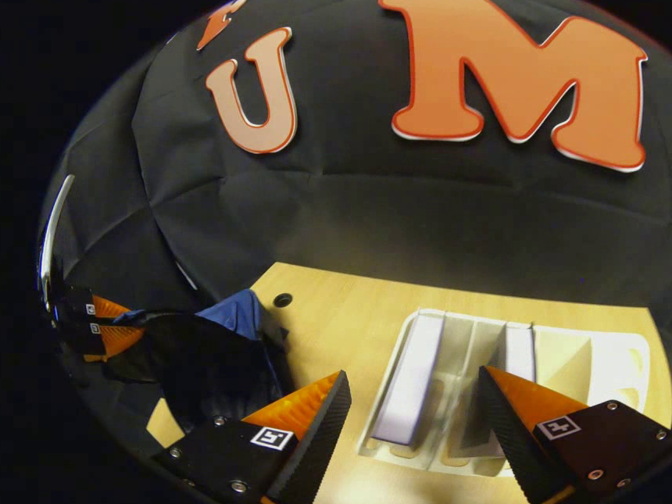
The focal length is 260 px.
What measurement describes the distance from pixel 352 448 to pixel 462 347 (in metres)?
0.262

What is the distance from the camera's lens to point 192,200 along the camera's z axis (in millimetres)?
687

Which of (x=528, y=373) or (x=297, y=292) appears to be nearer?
(x=528, y=373)

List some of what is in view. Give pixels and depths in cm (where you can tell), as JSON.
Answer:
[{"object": "white-edged book", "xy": [412, 376], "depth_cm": 18.2}, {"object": "schoolbag", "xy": [214, 354]}, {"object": "bookshelf", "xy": [604, 362], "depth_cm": 13.8}]

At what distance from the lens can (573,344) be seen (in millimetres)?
191

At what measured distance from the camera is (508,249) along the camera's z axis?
0.378 meters

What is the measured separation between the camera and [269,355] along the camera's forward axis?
0.404 m

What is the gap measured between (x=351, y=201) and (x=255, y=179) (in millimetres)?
256

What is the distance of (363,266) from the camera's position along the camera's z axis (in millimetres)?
613

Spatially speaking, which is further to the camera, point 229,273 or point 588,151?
point 229,273

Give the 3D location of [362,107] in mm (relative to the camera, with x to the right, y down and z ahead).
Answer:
(23, -238, 310)

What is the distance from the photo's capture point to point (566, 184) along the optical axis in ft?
0.767

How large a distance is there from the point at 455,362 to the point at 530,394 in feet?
0.978

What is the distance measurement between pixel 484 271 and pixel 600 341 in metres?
0.299

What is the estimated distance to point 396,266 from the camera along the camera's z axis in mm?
559

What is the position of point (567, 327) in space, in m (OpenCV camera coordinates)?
(0.463, 0.175, 0.328)

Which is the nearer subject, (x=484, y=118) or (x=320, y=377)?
(x=484, y=118)

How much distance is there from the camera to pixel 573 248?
29.6cm
